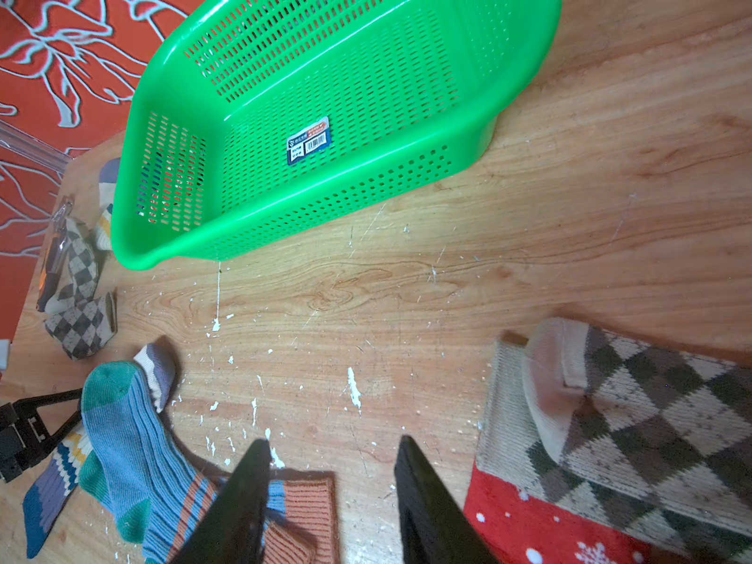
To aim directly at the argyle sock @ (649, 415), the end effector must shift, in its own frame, down.
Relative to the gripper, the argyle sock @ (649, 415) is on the right.
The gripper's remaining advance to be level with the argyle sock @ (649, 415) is 5.1 centimetres.
